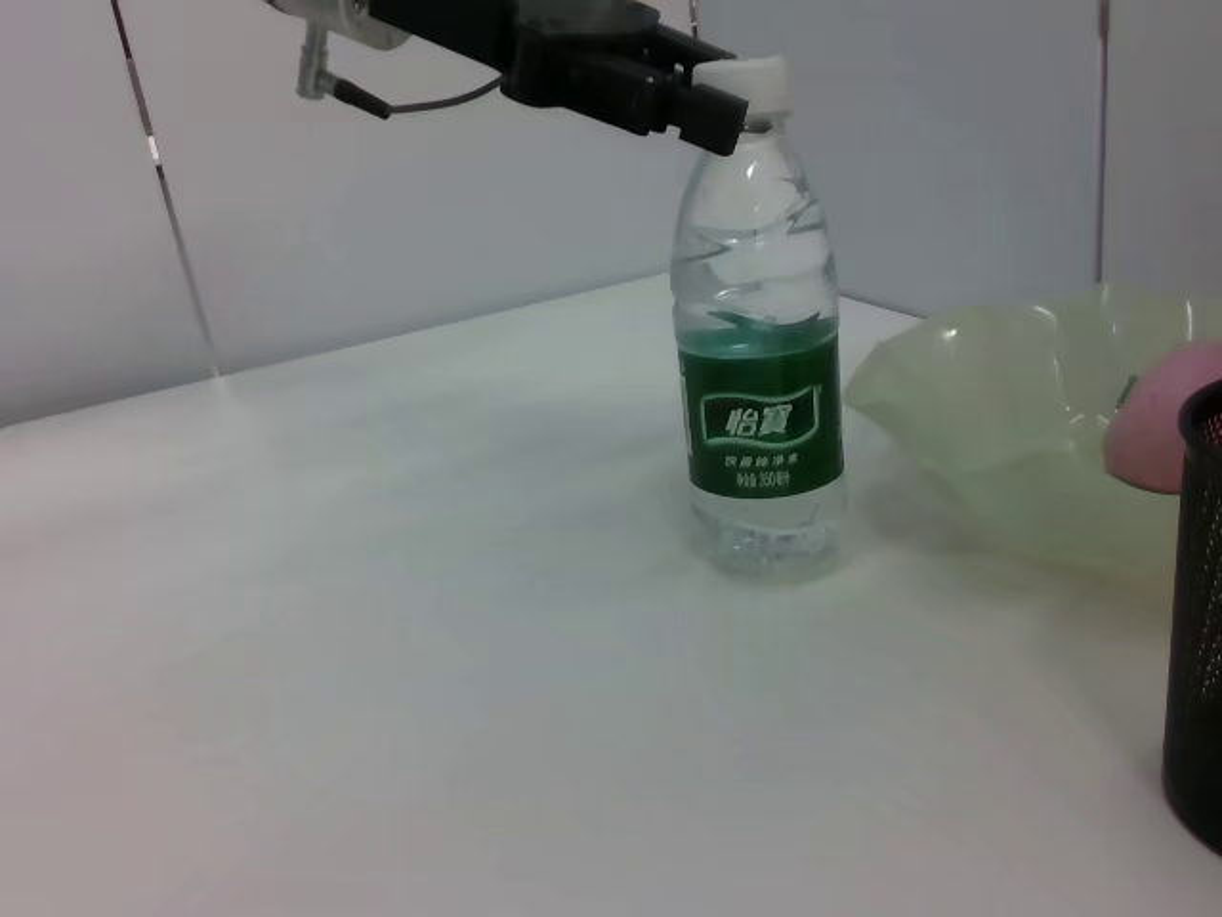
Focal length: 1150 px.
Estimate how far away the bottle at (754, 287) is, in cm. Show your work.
True size ≈ 19.0 cm
Opposite edges: (740, 62), (772, 571)
Size in the image = √((772 − 740)² + (571 − 62)²) = 510 px
Depth = focal length × true size / size in the image = 1150 × 19.0 / 510 = 42.8 cm
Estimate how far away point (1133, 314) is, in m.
0.53
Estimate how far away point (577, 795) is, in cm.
33.9
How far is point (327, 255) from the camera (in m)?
0.84
